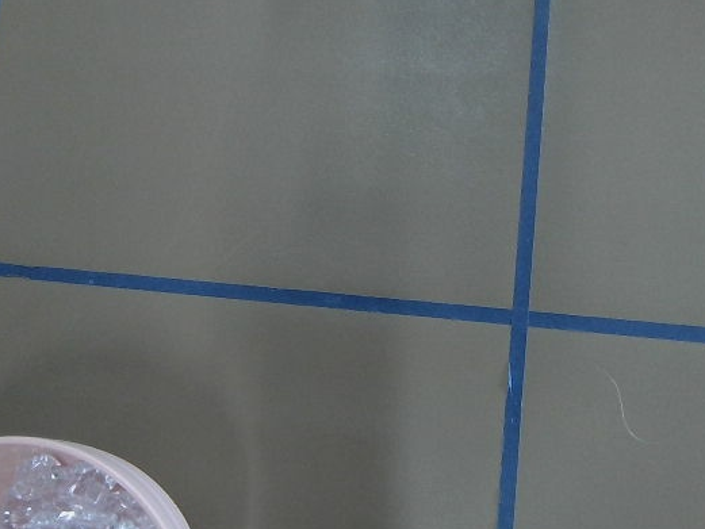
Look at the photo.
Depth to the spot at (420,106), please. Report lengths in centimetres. ~42.7 centimetres
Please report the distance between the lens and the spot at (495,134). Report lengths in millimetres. ~419 millimetres
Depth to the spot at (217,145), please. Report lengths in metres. ~0.439 metres
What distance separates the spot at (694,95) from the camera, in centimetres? ~40.8 centimetres
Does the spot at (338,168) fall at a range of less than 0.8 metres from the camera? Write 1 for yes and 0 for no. 1
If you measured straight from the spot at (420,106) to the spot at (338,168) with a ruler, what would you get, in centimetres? ~7.0 centimetres
